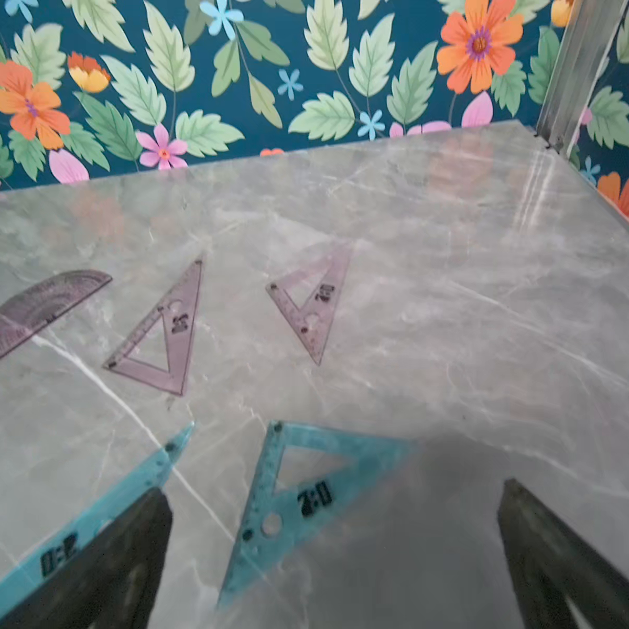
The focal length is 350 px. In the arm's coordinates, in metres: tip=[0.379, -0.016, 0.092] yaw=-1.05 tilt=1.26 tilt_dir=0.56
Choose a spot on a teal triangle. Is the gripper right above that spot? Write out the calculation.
Teal triangle: pixel (296, 491)
Going straight down, the gripper lands at: (347, 576)
Gap right in the image ≈ -0.025 m
Gap up in the image ≈ 0.034 m
Image right, in the arm's axes = (cos(yaw), sin(yaw)) = (cos(-1.05), sin(-1.05)) = (0.498, -0.867)
Image up, in the arm's axes = (-sin(yaw), cos(yaw)) = (0.867, 0.498)
Move = gap right * image right + gap up * image up = -0.025 * (0.498, -0.867) + 0.034 * (0.867, 0.498) = (0.017, 0.039) m
Target = tip + move = (0.379, -0.016) + (0.017, 0.039) = (0.396, 0.023) m
Distance to move = sqrt(0.017^2 + 0.039^2) = 0.043 m
Lined up (within 0.02 m)? 0.043 >= 0.02, so no
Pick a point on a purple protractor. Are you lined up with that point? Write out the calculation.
Purple protractor: pixel (40, 313)
Going straight down, the gripper lands at: (347, 576)
Gap right in the image ≈ -0.240 m
Gap up in the image ≈ 0.163 m
Image right, in the arm's axes = (cos(yaw), sin(yaw)) = (cos(-1.05), sin(-1.05)) = (0.498, -0.867)
Image up, in the arm's axes = (-sin(yaw), cos(yaw)) = (0.867, 0.498)
Move = gap right * image right + gap up * image up = -0.240 * (0.498, -0.867) + 0.163 * (0.867, 0.498) = (0.022, 0.289) m
Target = tip + move = (0.379, -0.016) + (0.022, 0.289) = (0.401, 0.273) m
Distance to move = sqrt(0.022^2 + 0.289^2) = 0.290 m
Lined up (within 0.02 m)? 0.290 >= 0.02, so no
